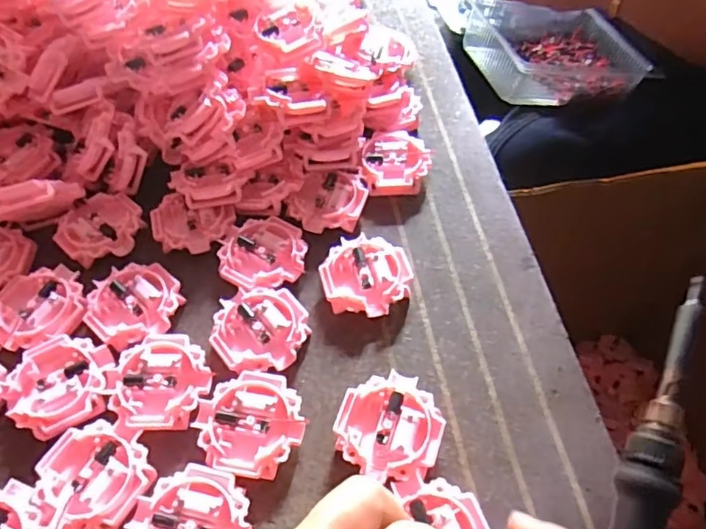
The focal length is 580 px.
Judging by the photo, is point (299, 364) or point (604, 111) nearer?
point (299, 364)

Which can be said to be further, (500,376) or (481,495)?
(500,376)

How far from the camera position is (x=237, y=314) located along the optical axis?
0.329 m

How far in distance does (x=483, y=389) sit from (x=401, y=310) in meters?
0.066

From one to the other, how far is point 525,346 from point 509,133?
432mm

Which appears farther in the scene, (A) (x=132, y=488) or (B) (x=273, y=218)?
(B) (x=273, y=218)

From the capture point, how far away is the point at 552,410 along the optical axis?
0.305 m

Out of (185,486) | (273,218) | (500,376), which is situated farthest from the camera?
(273,218)

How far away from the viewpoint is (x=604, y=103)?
70.3cm

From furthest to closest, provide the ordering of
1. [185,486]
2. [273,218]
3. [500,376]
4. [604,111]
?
[604,111] > [273,218] > [500,376] > [185,486]

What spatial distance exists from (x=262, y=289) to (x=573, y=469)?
0.632ft

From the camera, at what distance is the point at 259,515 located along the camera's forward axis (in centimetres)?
27.9

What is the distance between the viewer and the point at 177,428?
298 mm

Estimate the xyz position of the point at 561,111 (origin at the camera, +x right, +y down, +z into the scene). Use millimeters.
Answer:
(259, -190, 714)

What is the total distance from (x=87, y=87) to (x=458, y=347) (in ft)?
0.947

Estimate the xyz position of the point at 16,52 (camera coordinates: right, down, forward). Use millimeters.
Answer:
(-212, -133, 362)

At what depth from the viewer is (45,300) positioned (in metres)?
0.338

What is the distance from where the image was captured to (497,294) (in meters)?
0.346

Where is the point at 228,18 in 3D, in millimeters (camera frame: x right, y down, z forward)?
(-86, -170, 396)

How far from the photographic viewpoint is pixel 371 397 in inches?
11.76

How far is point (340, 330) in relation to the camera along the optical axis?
337mm

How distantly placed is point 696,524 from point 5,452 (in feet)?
2.791

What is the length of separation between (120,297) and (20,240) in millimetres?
87
